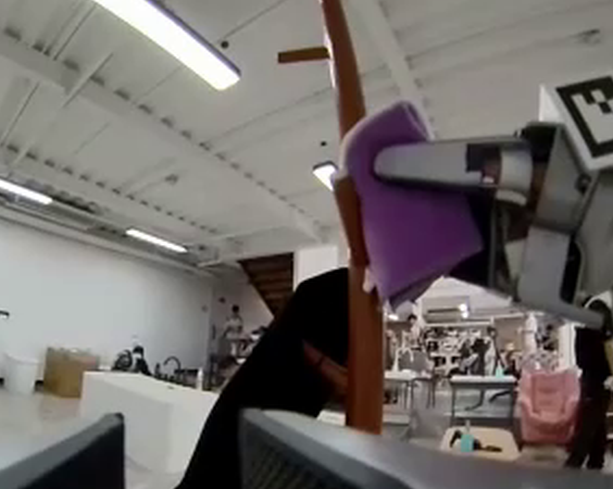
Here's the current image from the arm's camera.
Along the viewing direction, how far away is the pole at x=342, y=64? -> 0.38 metres
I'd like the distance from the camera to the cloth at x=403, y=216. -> 0.24 metres
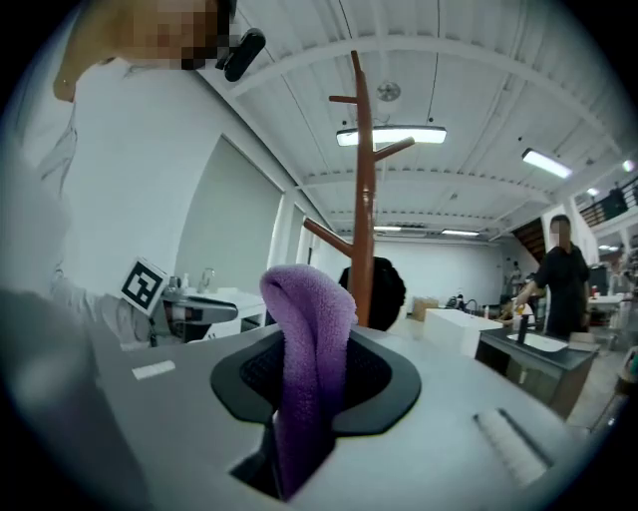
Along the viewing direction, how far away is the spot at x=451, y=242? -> 3.52 metres
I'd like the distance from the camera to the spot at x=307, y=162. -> 2.25 metres
